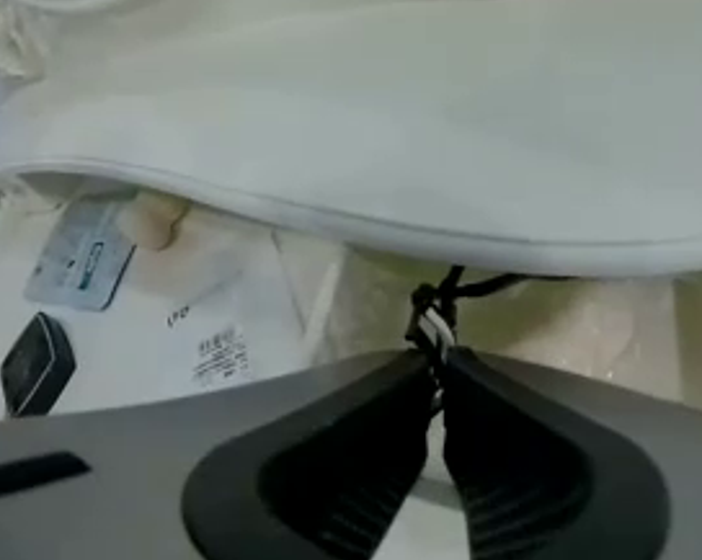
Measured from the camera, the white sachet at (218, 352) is 9 inches away.
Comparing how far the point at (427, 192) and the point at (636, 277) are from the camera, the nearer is the point at (636, 277).
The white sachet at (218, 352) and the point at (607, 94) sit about 9 inches from each other.
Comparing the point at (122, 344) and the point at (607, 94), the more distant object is the point at (122, 344).
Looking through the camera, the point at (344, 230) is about 5 inches away.
